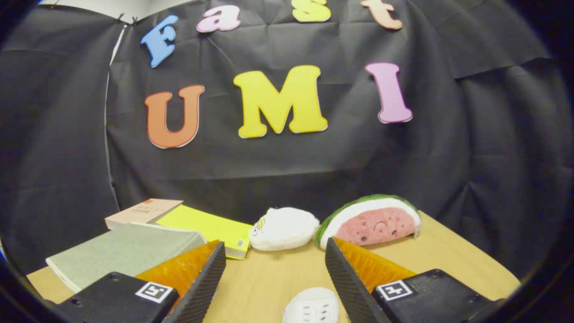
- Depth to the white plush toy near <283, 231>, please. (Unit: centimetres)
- 47.3 cm
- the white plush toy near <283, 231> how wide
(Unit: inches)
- 6.8 in
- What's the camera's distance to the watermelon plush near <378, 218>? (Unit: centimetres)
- 44.1 cm
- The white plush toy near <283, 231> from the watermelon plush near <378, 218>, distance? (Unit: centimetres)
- 24.2 cm
